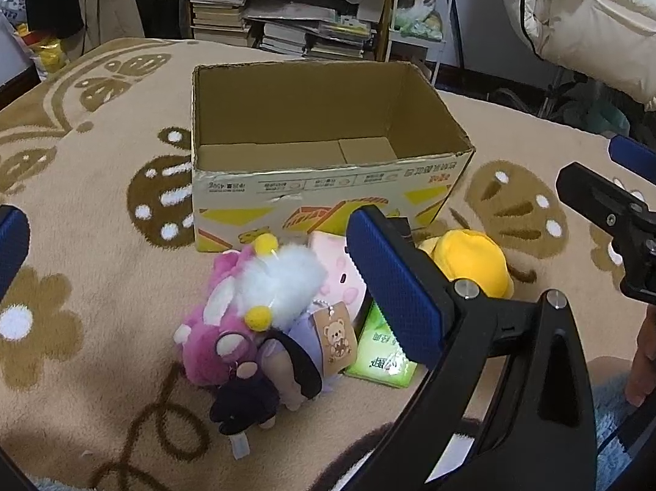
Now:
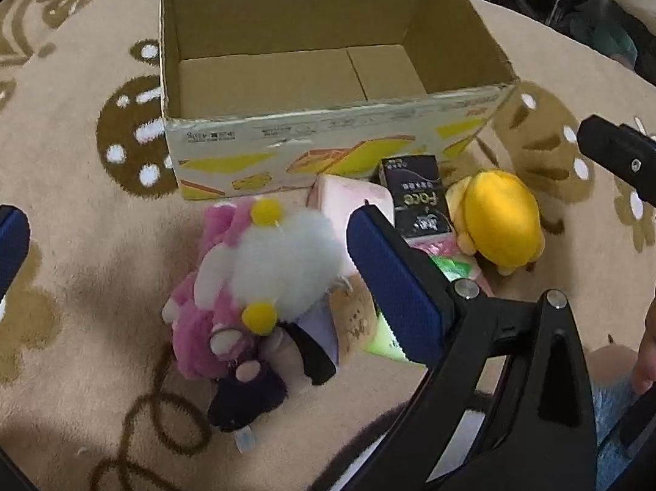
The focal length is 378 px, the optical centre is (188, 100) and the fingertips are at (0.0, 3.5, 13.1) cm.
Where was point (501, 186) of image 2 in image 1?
[467, 241]
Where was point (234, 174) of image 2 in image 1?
[241, 227]
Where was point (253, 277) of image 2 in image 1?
[254, 287]
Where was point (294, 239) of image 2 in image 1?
[287, 261]
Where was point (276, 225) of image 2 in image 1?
[272, 253]
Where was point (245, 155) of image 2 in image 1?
[251, 208]
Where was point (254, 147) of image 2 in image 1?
[258, 201]
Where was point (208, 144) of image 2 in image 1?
[224, 194]
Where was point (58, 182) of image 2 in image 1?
[90, 232]
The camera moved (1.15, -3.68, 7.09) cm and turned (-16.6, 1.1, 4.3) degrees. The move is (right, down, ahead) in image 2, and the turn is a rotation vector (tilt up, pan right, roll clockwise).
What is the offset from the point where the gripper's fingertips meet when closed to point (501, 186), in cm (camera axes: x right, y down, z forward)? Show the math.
Match in image 1: (467, 241)
Lens distortion: too large to triangulate
Depth by eye ≈ 20.9 cm
Right of the camera ≈ 24.0 cm
Down from the camera ≈ 6.6 cm
From the fingertips = (right, down, depth) - fingertips = (24.0, 6.6, 20.9) - (0.0, 3.5, 13.1) = (24.0, 3.1, 7.8) cm
Between the fingers? no
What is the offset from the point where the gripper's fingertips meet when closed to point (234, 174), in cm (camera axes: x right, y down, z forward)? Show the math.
Match in image 1: (241, 227)
Lens distortion: too large to triangulate
Depth by eye ≈ 24.3 cm
Right of the camera = (x - centre x) · depth / focal length = (234 - 188) · 24.3 / 378 = 3.0 cm
Down from the camera = (y - centre y) · depth / focal length = (174 - 100) · 24.3 / 378 = 4.8 cm
From the fingertips = (right, down, depth) - fingertips = (3.0, 4.8, 24.3) - (0.0, 3.5, 13.1) = (3.0, 1.3, 11.2) cm
Between the fingers? no
